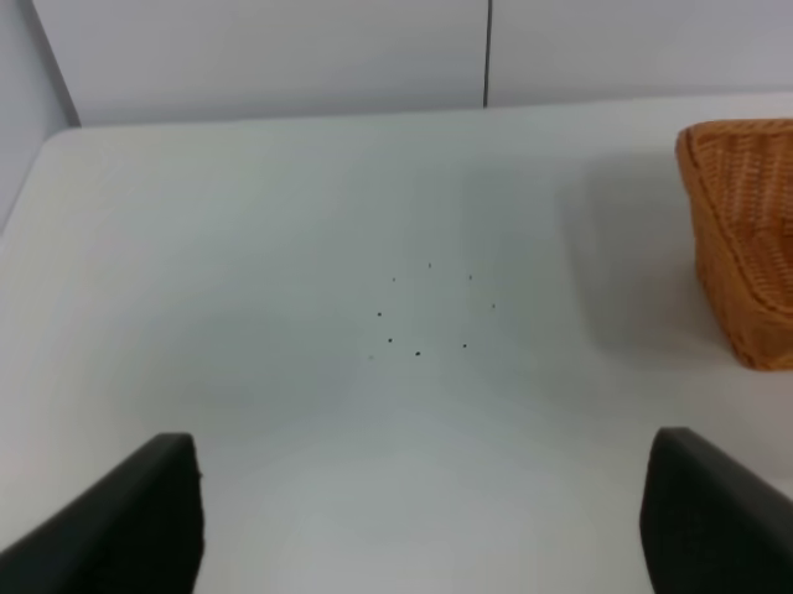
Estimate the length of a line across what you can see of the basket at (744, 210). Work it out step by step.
Actual size ≈ 16.4 cm
Edges: (734, 120), (734, 352)
Size in pixels = 352 − 120 = 232 px
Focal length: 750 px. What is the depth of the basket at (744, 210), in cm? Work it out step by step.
Distance from the camera = focal length × actual size ÷ size in pixels = 750 × 16.4 ÷ 232 = 53.0 cm
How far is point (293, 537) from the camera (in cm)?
43.8
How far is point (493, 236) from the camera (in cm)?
60.5
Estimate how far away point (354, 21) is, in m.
0.715
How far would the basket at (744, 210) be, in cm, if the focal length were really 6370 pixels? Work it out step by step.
Distance from the camera = focal length × actual size ÷ size in pixels = 6370 × 16.4 ÷ 232 = 450.3 cm
